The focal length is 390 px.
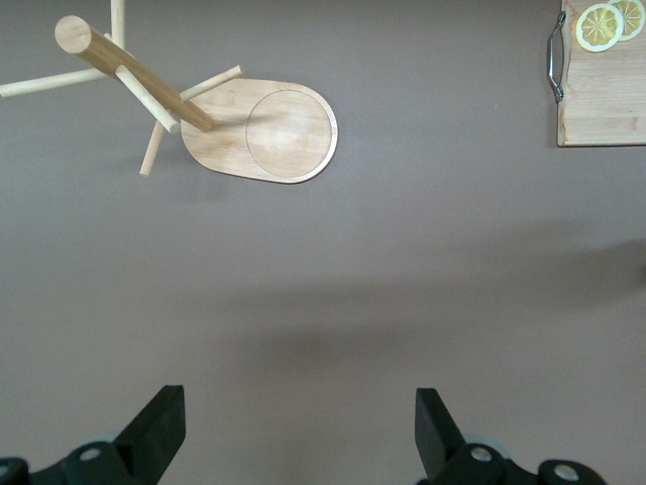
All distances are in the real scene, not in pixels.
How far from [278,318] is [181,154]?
27.5 cm

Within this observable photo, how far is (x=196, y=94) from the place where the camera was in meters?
0.433

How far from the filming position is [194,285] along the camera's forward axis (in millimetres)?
575

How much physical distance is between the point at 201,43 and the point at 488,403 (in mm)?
671

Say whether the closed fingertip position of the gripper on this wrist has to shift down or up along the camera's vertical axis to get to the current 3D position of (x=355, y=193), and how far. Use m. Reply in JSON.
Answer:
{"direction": "up", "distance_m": 0.139}

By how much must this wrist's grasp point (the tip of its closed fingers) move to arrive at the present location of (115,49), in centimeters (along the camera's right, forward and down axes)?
(-14.9, 12.9, -21.2)

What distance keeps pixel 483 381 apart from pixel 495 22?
0.516 metres

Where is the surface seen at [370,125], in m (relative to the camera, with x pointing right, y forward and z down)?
(0.063, 0.551, -0.171)

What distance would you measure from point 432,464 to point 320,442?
0.528 meters

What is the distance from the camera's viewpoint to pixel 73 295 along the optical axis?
57.7 centimetres

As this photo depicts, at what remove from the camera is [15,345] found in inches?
23.06

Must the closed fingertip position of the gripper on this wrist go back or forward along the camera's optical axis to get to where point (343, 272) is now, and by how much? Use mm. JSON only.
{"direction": "forward", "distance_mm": 408}

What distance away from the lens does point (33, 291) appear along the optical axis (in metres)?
0.577

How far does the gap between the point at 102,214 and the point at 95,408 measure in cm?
29.8

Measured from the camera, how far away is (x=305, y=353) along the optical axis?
58.5 cm

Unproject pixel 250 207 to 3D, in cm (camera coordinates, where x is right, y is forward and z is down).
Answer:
(-10.8, 56.3, -5.6)

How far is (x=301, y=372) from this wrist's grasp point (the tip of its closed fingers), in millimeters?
443

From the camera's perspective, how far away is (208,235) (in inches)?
22.34

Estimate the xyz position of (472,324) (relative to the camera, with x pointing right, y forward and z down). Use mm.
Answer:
(218, 579, 116)

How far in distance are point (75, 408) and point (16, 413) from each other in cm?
9.0

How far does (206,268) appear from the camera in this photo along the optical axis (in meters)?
0.572

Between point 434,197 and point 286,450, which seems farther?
point 286,450

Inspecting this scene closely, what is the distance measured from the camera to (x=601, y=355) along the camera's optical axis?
58.4 centimetres

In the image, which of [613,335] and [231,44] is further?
[613,335]

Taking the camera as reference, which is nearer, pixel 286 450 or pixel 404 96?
pixel 404 96
